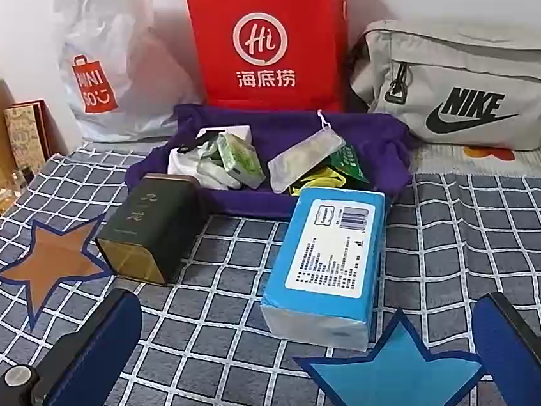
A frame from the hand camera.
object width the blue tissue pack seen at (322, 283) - 9.0 cm
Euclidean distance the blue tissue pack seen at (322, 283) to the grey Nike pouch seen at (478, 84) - 37.9 cm
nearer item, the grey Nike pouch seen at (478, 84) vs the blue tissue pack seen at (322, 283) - The blue tissue pack
